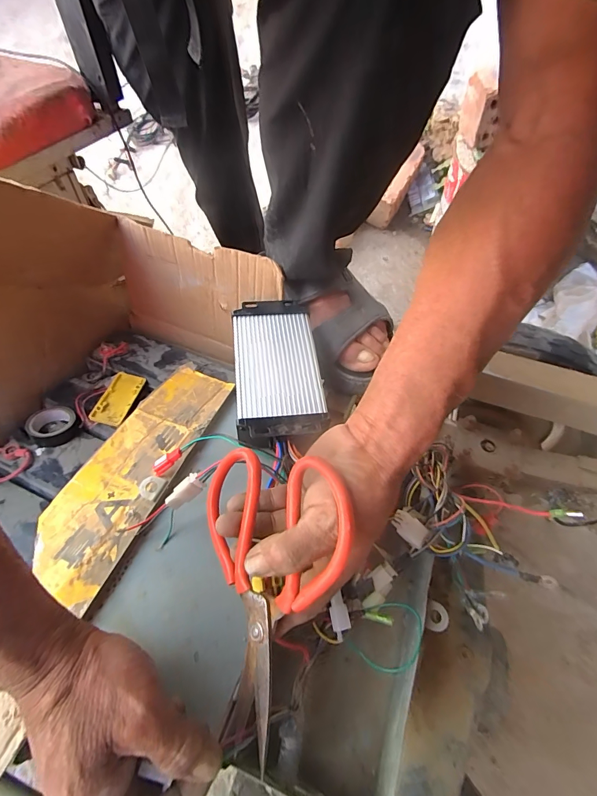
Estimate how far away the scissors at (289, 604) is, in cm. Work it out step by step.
Opposite edges: (208, 487), (265, 761)
True size across the line of sight ≈ 18.7 cm
Size in pixels = √((265 − 208)² + (761 − 487)²) = 280 px
Focal length ≈ 380 px
Depth = focal length × true size / size in pixels = 380 × 18.7 / 280 = 25.4 cm
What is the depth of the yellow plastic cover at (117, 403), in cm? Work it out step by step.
Opposite edges: (133, 375), (102, 424)
True size across the line of sight ≈ 7.2 cm
Size in pixels = √((133 − 102)² + (424 − 375)²) = 58 px
Depth = focal length × true size / size in pixels = 380 × 7.2 / 58 = 47.2 cm
